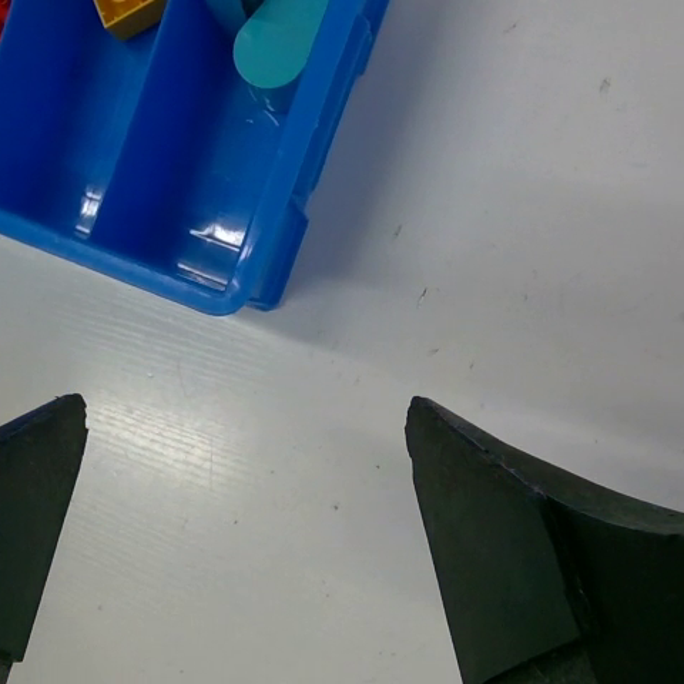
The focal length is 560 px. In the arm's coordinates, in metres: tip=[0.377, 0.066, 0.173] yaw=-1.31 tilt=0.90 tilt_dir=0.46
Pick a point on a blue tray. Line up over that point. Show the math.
Blue tray: at (130, 157)
Spot straight below the gripper: (329, 374)
Gap right in the image ≈ -0.089 m
Gap up in the image ≈ 0.106 m
Image right, in the arm's axes = (cos(yaw), sin(yaw)) = (cos(-1.31), sin(-1.31)) = (0.258, -0.966)
Image up, in the arm's axes = (-sin(yaw), cos(yaw)) = (0.966, 0.258)
Move = gap right × image right + gap up × image up = -0.089 × (0.258, -0.966) + 0.106 × (0.966, 0.258) = (0.079, 0.113) m
New position = tip + move = (0.377, 0.066) + (0.079, 0.113) = (0.456, 0.179) m
Length of the move = √(0.079² + 0.113²) = 0.138 m
Lined up already (within 0.02 m)? 0.138 ≥ 0.02, so no
